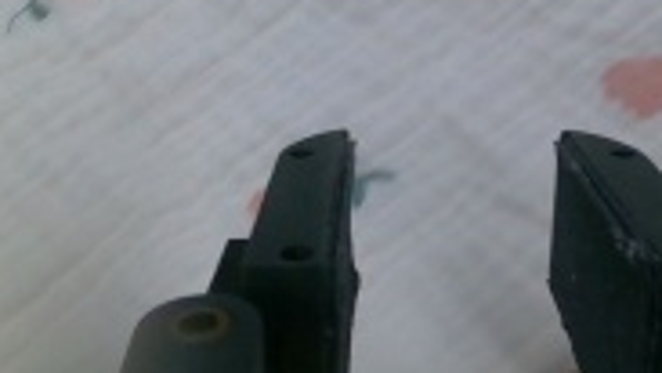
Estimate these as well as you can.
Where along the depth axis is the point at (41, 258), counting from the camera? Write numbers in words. seventeen centimetres
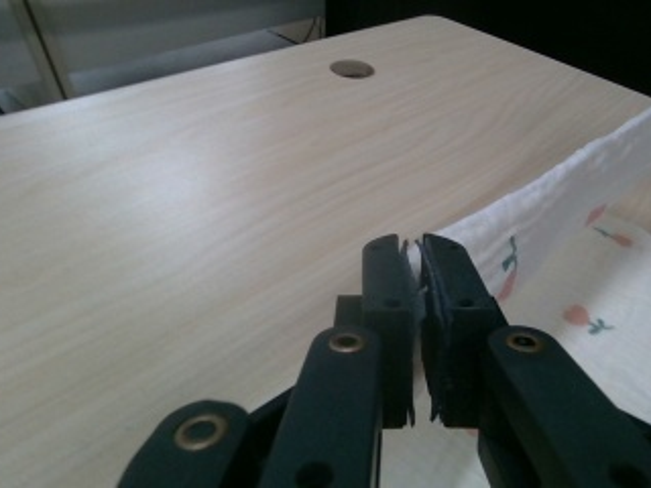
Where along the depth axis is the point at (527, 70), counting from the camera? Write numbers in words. fifty-one centimetres
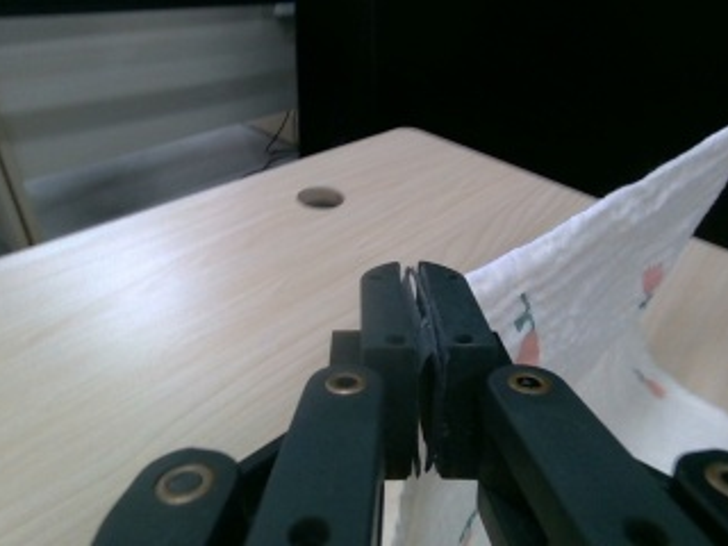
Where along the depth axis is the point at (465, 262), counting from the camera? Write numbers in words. forty-four centimetres
